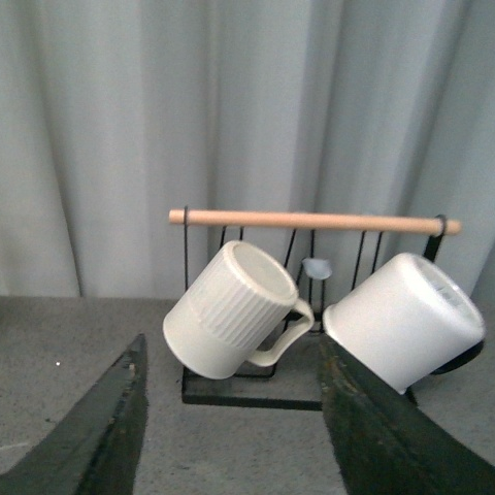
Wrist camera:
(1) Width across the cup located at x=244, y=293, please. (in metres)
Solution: Just about 0.116m.
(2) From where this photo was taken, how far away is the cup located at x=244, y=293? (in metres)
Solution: I'd say 0.307m.
